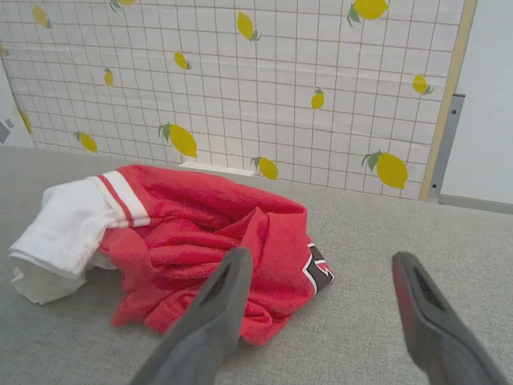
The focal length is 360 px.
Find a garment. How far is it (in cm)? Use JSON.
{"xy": [161, 218], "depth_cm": 24.3}
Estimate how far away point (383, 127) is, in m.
0.856
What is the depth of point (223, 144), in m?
0.987
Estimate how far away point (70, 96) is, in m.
1.026
